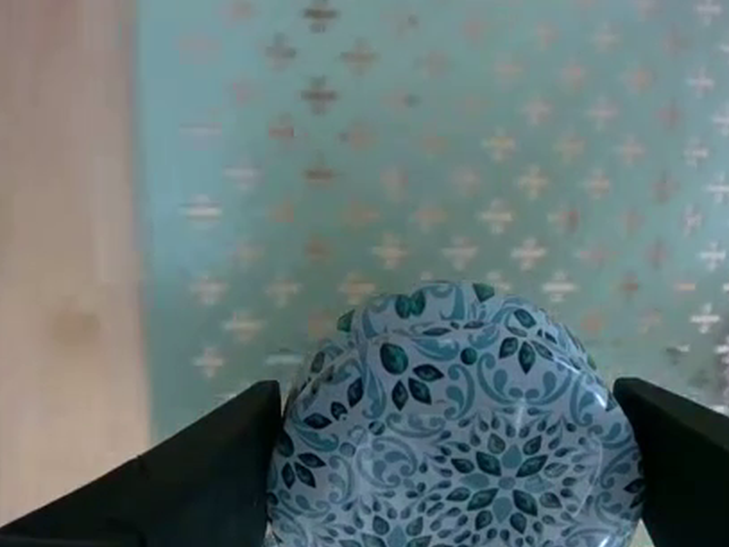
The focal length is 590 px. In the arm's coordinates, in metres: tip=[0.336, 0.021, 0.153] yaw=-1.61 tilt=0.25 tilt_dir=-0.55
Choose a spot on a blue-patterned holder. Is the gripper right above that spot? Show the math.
Blue-patterned holder: pixel (452, 461)
Going straight down, the gripper lands at: (462, 413)
Offset right in the picture ≈ -0.006 m
Offset up in the picture ≈ -0.001 m
Picture right, in the arm's axes = (cos(yaw), sin(yaw)) = (cos(-1.61), sin(-1.61)) = (-0.039, -0.999)
Picture up, in the arm's axes = (-sin(yaw), cos(yaw)) = (0.999, -0.039)
Move = offset right × picture right + offset up × picture up = -0.006 × (-0.039, -0.999) + (-0.001) × (0.999, -0.039) = (-0.001, 0.006) m
New position = tip + move = (0.336, 0.021) + (-0.001, 0.006) = (0.335, 0.027) m
Length of the move = √((-0.001)² + 0.006²) = 0.006 m
Lined up (within 0.02 m)? 0.006 < 0.02, so yes
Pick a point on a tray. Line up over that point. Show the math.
Tray: pixel (371, 155)
Going straight down, the gripper lands at: (462, 413)
Offset right in the picture ≈ -0.015 m
Offset up in the picture ≈ 0.049 m
Picture right, in the arm's axes = (cos(yaw), sin(yaw)) = (cos(-1.61), sin(-1.61)) = (-0.039, -0.999)
Picture up, in the arm's axes = (-sin(yaw), cos(yaw)) = (0.999, -0.039)
Move = offset right × picture right + offset up × picture up = -0.015 × (-0.039, -0.999) + 0.049 × (0.999, -0.039) = (0.050, 0.013) m
New position = tip + move = (0.336, 0.021) + (0.050, 0.013) = (0.386, 0.034) m
Length of the move = √(0.050² + 0.013²) = 0.052 m
Lined up before the move (within 0.02 m)? 0.052 ≥ 0.02, so no
